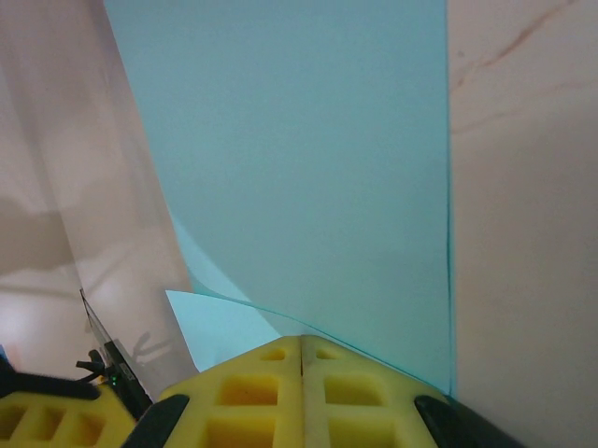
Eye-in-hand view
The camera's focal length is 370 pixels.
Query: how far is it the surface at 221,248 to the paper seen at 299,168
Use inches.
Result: 1.7in.
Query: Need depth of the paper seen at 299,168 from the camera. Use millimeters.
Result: 75mm.
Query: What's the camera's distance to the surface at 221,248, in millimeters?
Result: 108mm.
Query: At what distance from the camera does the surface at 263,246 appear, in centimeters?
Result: 9.3cm.
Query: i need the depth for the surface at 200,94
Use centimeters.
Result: 9.1cm.
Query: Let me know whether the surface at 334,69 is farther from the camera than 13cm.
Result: No.
